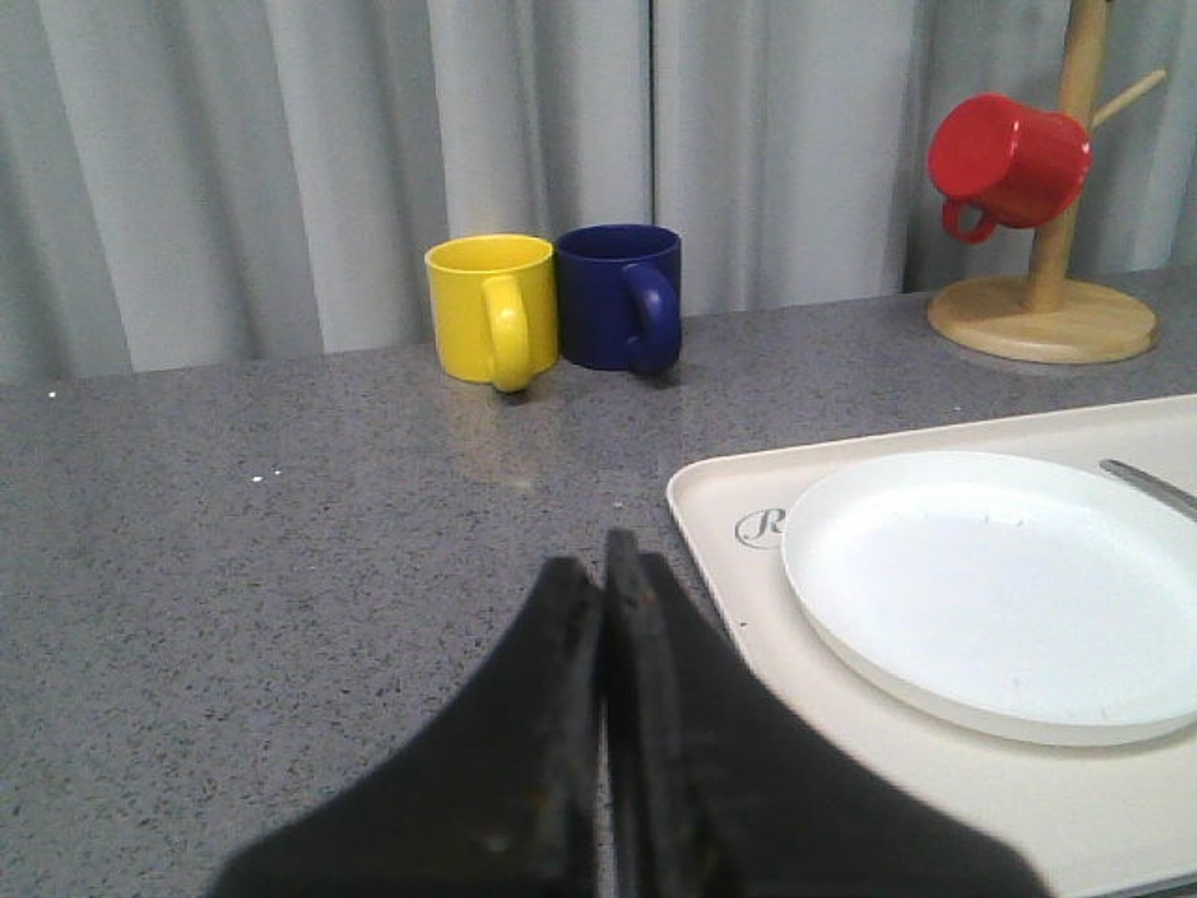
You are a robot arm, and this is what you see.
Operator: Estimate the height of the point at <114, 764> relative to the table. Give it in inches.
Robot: 0.0 inches
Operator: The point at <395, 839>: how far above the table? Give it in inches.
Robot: 8.3 inches
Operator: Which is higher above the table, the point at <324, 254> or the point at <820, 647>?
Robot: The point at <324, 254>
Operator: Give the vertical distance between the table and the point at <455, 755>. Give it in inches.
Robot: 8.1 inches
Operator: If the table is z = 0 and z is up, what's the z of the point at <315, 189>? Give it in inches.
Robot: 4.8 inches
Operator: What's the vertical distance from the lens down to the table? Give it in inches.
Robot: 10.2 inches
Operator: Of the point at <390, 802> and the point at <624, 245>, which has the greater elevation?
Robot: The point at <390, 802>
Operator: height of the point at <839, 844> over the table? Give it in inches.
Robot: 8.2 inches
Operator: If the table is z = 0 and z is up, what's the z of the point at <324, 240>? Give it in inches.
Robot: 3.4 inches
